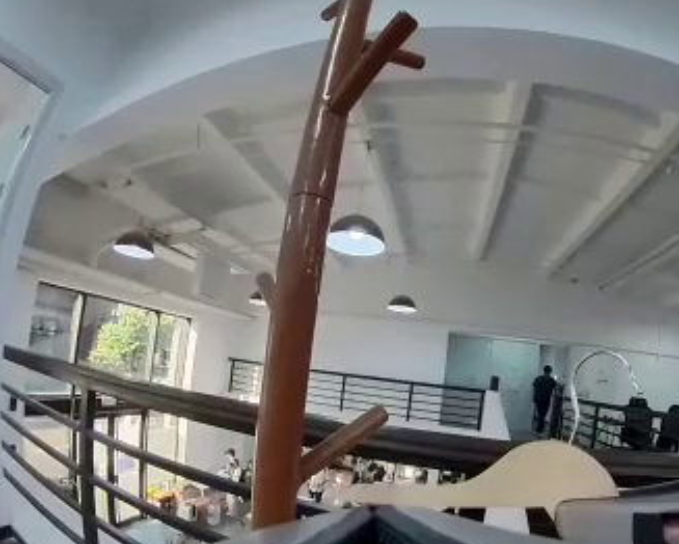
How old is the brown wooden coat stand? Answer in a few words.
Can't tell from the photo.

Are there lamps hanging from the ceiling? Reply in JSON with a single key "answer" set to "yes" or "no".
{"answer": "yes"}

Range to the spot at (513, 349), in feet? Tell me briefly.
Approximately 18.2 feet.

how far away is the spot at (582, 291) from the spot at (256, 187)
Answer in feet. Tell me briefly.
approx 20.1 feet

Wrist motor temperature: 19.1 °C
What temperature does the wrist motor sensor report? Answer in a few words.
19.1 °C

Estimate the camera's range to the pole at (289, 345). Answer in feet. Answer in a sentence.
That's 0.7 feet.

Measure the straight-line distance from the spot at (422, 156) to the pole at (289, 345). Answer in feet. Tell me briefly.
roughly 13.4 feet

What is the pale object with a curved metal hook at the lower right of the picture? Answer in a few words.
A clothes hanger.

